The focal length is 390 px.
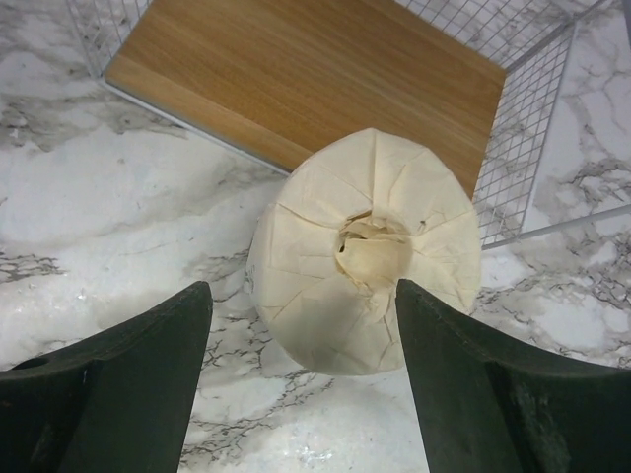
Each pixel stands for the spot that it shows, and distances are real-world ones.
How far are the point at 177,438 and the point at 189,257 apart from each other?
0.549 ft

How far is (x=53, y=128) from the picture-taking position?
0.256m

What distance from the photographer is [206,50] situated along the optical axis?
28.2 cm

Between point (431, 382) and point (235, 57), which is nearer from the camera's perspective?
point (431, 382)

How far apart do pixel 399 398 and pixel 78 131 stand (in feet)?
0.978

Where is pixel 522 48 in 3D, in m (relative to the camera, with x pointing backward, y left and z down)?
(-0.393, -0.209, -0.195)

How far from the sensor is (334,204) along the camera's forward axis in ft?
0.578

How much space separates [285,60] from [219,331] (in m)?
0.209

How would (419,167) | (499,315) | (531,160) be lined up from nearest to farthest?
1. (419,167)
2. (499,315)
3. (531,160)

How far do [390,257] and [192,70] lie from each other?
20.0cm

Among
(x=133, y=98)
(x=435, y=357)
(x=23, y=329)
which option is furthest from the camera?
(x=133, y=98)

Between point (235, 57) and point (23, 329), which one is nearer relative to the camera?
point (23, 329)

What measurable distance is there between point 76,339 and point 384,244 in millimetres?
198

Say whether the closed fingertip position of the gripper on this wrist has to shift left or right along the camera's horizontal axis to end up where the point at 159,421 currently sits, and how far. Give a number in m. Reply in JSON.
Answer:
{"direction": "left", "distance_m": 0.035}

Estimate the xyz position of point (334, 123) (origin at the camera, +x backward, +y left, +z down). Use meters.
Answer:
(-0.301, -0.013, -0.089)

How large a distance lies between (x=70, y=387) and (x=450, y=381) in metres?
0.076

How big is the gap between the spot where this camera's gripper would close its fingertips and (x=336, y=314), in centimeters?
2.8

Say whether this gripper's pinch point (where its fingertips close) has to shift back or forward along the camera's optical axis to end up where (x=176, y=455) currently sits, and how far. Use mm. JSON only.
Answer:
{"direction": "back", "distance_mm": 38}

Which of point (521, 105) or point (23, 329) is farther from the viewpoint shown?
point (521, 105)

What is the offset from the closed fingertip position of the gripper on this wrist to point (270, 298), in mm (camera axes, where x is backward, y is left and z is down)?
(-18, 14, 6)

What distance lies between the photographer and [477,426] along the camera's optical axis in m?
0.073

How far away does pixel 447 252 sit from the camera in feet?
0.606

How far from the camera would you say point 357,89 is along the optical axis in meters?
0.313

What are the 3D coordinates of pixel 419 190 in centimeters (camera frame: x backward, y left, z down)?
(-18.0, -4.7, -2.2)

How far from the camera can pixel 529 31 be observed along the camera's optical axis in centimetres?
40.1

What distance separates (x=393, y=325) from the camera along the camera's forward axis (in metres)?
0.173

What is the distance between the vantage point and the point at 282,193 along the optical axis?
17.2cm
